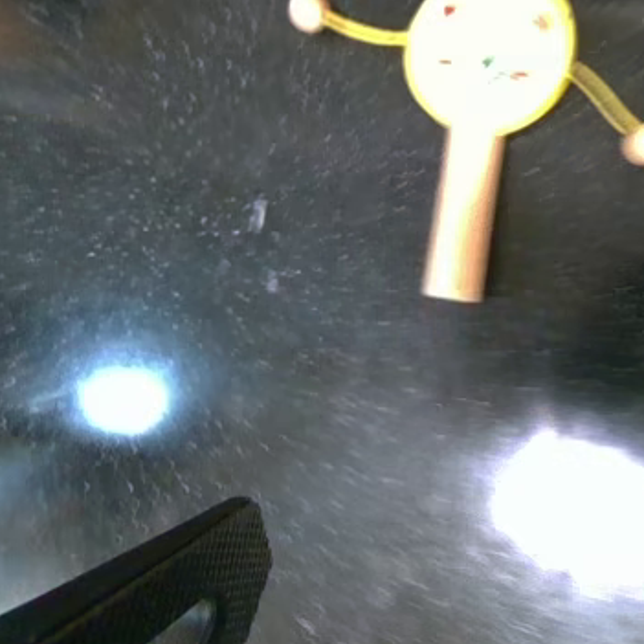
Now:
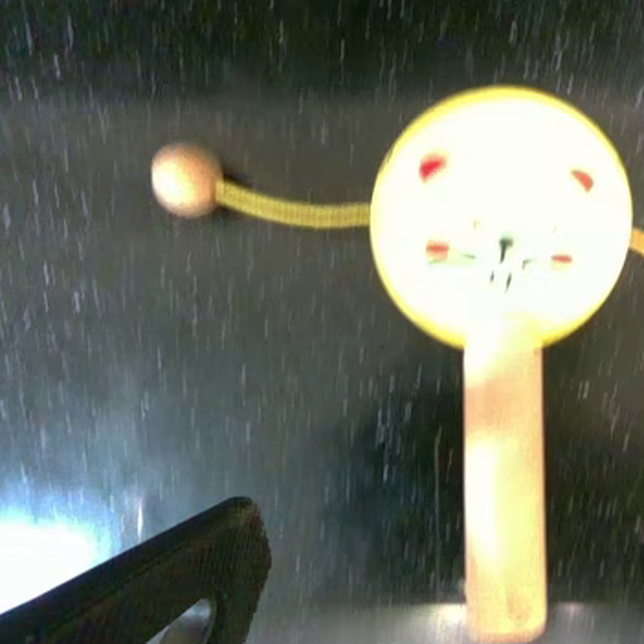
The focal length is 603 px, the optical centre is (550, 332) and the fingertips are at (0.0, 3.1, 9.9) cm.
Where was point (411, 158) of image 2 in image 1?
[439, 1]
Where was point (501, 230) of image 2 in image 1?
[486, 54]
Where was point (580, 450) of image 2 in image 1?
[523, 208]
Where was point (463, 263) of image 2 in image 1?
[459, 72]
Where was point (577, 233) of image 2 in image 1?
[533, 60]
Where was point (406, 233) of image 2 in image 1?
[428, 51]
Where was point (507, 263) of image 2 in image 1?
[486, 74]
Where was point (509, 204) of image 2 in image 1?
[493, 37]
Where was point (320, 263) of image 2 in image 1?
[380, 69]
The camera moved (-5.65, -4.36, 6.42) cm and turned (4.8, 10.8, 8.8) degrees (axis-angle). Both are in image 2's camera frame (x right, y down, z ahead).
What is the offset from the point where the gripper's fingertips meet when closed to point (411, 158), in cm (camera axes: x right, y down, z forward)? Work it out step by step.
Same point in image 1: (439, 1)
Lens distortion: small
Corrected for the turn = (439, 1) rotated by (-4.8, -10.8, -8.8) degrees = (276, 76)
Disparity in x = 276 - 411 = -135 px
Pixels from centre = 276 - 550 = -274 px
Depth = (focal length × move right - pixels from centre × move ahead) / disparity = (603 × (-5.65) - (-274) × 6.42) / (-135) = (-3406.95 - (-1759.08)) / (-135) = -1647.87 / (-135) = 12.2 cm
Right of the camera = (x - centre x) × depth / focal length = (411 - 550) × 12.2 / 603 = -2.8 cm
Down from the camera = (y - centre y) × depth / focal length = (158 - 332) × 12.2 / 603 = -3.5 cm
From the fingertips = (right, down, depth) - fingertips = (-2.8, -3.5, 12.2) - (0.0, 3.1, 9.9) = (-2.8, -6.6, 2.3) cm
Between the fingers? no
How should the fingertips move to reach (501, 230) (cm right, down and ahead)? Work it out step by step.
Same point in image 1: (486, 54)
Lens distortion: small
Corrected for the turn = (486, 54) rotated by (-4.8, -10.8, -8.8) degrees = (333, 124)
Disparity in x = 333 - 501 = -168 px
Pixels from centre = 333 - 550 = -217 px
Depth = (focal length × move right - pixels from centre × move ahead) / disparity = (603 × (-5.65) - (-217) × 6.42) / (-168) = (-3406.95 - (-1393.14)) / (-168) = -2013.81 / (-168) = 12.0 cm
Right of the camera = (x - centre x) × depth / focal length = (501 - 550) × 12.0 / 603 = -1.0 cm
Down from the camera = (y - centre y) × depth / focal length = (230 - 332) × 12.0 / 603 = -2.0 cm
From the fingertips = (right, down, depth) - fingertips = (-1.0, -2.0, 12.0) - (0.0, 3.1, 9.9) = (-1.0, -5.1, 2.1) cm
Between the fingers? no
